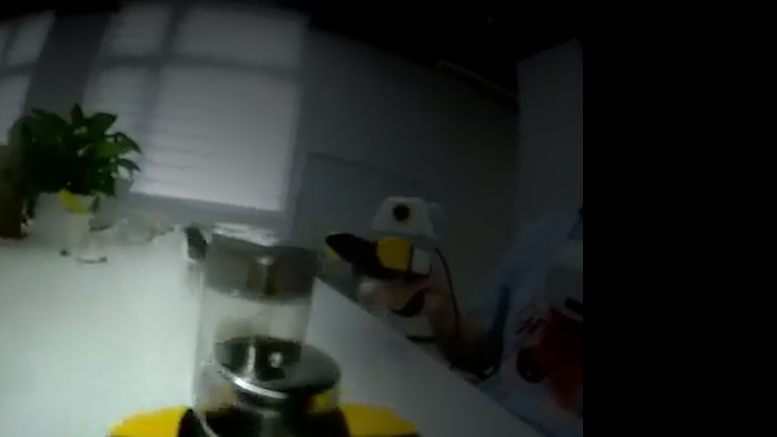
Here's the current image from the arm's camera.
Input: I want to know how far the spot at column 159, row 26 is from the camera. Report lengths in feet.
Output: 7.2 ft.
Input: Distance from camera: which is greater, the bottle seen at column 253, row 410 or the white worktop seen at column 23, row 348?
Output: The white worktop.
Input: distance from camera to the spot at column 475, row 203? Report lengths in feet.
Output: 8.8 ft.
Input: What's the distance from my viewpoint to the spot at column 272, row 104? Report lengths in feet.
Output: 7.8 ft.
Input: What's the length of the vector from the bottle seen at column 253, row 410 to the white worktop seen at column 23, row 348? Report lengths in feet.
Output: 0.8 ft.
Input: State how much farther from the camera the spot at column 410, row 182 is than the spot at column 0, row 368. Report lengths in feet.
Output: 7.9 ft.
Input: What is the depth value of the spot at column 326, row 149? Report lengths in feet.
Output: 8.0 ft.
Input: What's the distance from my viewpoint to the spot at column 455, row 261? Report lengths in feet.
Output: 8.7 ft.
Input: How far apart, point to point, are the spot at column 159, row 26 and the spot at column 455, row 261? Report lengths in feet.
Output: 10.8 ft.
